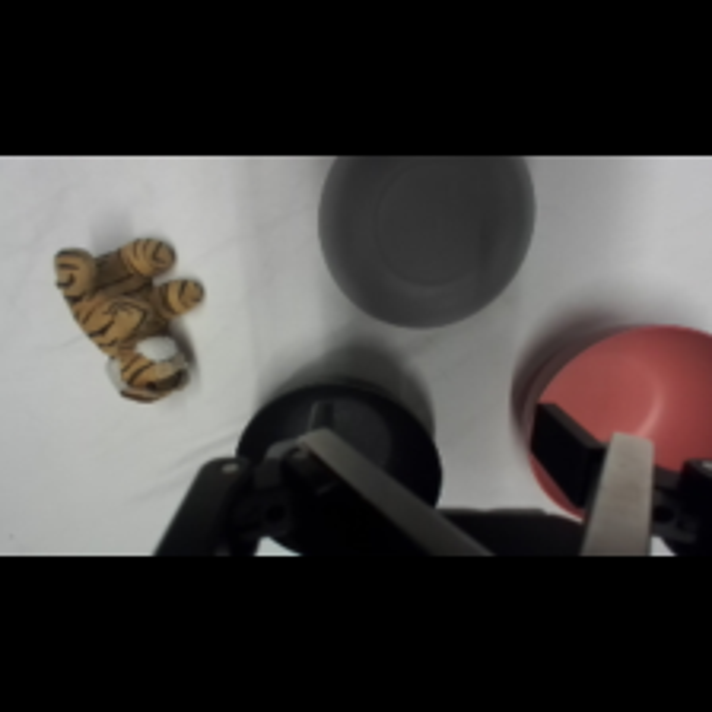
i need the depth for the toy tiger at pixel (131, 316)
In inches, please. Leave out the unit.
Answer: 11.3
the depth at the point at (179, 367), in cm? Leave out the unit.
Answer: 33.0
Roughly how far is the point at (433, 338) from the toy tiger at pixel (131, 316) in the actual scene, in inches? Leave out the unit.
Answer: 9.7
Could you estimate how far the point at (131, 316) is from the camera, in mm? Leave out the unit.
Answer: 287
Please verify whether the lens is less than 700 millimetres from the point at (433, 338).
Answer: yep
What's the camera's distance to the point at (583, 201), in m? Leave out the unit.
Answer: 0.313
